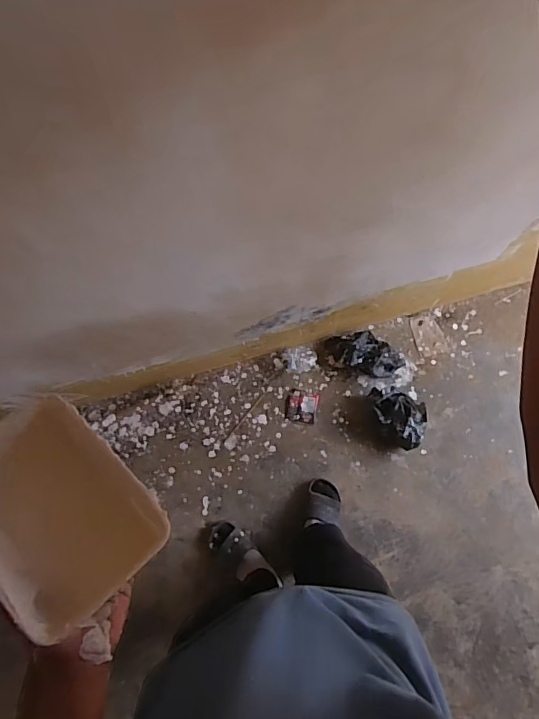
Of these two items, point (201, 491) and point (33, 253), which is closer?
point (33, 253)

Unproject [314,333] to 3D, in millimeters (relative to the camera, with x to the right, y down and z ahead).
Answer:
(131, -72, 1361)

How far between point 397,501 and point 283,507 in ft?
1.098

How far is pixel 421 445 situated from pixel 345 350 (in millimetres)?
364

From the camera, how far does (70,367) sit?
1.082 m

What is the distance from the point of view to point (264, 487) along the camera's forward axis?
132.4cm

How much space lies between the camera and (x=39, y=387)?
3.585 ft

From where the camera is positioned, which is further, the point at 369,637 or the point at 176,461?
the point at 176,461

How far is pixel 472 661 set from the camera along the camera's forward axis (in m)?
1.223

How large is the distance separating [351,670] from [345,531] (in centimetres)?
92.4

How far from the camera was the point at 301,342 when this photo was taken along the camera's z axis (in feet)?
4.480

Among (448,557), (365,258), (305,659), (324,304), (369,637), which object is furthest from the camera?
(448,557)

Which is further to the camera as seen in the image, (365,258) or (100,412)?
(100,412)

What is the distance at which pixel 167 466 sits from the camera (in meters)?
1.325

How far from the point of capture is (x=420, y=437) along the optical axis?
1311 mm

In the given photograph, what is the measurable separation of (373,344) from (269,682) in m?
1.066

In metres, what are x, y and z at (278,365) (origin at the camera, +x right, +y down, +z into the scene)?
(0.029, 0.022, 1.404)

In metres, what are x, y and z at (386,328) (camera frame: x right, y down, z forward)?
(0.357, -0.090, 1.432)

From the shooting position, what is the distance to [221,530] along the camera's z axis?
1259 mm

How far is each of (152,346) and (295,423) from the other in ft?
1.612

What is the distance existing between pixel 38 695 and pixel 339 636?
0.890ft

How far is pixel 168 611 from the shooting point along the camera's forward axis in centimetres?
129.4

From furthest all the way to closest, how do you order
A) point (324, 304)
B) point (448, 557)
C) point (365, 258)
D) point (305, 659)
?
point (448, 557) > point (324, 304) > point (365, 258) > point (305, 659)
